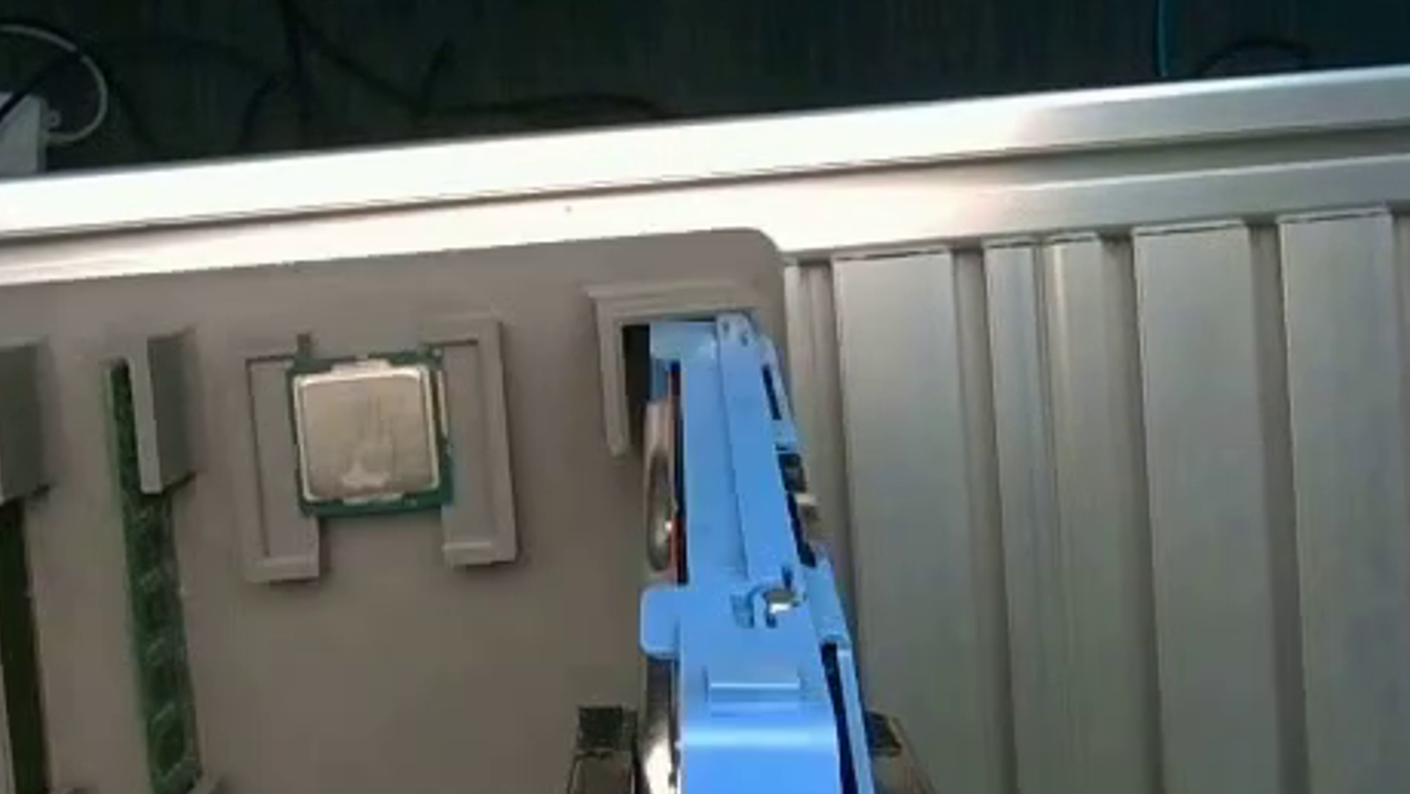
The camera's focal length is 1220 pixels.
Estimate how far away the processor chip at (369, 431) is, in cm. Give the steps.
True size ≈ 3.6 cm
Endpoints: (364, 361), (376, 511)
Size in the image = √((376 − 364)² + (511 − 361)²) = 150 px
Depth = focal length × true size / size in the image = 1220 × 3.6 / 150 = 29.3 cm
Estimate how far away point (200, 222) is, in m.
0.305
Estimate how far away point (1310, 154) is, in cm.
31.9
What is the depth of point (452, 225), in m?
0.308
